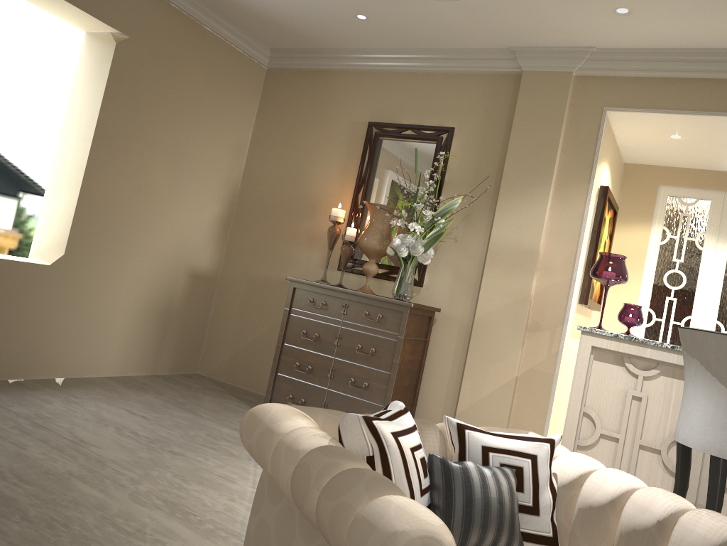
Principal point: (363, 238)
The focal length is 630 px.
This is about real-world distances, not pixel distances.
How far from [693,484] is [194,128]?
336 cm

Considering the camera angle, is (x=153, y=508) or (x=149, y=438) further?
(x=149, y=438)

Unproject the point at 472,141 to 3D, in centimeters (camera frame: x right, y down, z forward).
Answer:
(66, -59, 379)

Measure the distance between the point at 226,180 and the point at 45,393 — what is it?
1.86m

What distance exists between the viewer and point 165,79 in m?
3.83

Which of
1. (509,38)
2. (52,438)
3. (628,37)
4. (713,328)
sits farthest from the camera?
(713,328)

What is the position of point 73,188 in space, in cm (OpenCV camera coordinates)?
(-159, -28, 345)

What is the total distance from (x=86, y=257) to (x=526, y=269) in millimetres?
2451

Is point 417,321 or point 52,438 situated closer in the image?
point 52,438

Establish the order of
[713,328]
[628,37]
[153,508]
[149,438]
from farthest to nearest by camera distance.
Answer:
[713,328]
[628,37]
[149,438]
[153,508]

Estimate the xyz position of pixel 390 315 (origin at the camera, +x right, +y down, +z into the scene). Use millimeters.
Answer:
(143, 408, 3374)

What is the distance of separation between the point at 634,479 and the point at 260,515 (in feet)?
2.66

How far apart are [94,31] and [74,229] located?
1.14m

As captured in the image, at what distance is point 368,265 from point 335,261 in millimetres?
443

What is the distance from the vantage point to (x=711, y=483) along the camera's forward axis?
2.10 meters

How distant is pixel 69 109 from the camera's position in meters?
3.58

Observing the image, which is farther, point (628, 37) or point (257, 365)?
point (257, 365)

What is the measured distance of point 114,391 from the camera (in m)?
3.45

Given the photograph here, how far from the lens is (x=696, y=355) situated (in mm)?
2205

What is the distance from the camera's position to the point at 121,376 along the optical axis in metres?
3.85

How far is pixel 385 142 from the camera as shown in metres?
4.07

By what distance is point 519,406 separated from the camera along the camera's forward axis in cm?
342

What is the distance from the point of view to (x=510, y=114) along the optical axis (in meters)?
3.72
